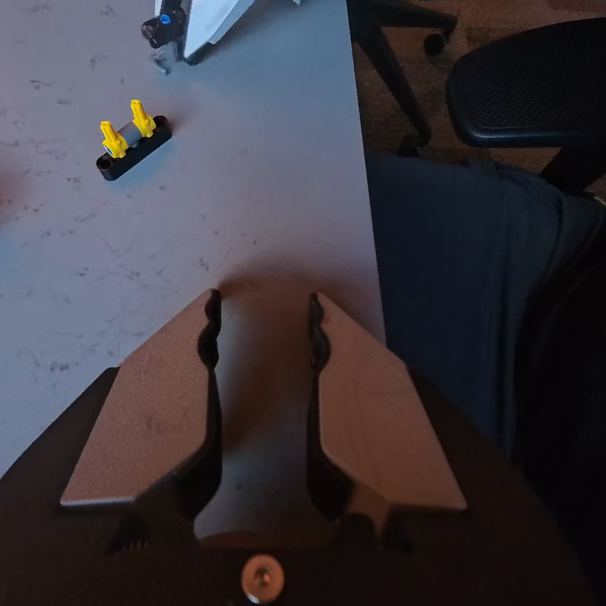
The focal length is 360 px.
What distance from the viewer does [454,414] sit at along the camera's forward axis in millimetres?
84

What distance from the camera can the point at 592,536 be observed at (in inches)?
7.41

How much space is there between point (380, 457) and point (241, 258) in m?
0.111

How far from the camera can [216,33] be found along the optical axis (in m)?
0.178

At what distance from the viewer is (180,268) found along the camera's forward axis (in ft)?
0.506

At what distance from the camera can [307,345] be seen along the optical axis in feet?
0.498

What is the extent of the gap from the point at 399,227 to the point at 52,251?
220 millimetres

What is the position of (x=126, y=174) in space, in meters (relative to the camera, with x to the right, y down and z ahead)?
(-0.084, -0.059, 0.165)

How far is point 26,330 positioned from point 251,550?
0.139 metres

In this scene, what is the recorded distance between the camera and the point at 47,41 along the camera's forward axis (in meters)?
0.182

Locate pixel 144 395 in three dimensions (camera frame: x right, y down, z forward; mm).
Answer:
(-38, 22, 80)

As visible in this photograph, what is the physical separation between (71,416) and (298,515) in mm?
94

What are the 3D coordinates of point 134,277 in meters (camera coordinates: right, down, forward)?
(-0.074, -0.010, 0.150)

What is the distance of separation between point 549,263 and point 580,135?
0.270 ft

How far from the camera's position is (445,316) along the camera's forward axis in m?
0.258

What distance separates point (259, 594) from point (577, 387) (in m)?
0.228

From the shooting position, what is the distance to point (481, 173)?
1.019ft

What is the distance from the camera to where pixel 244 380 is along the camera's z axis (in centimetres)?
14.3
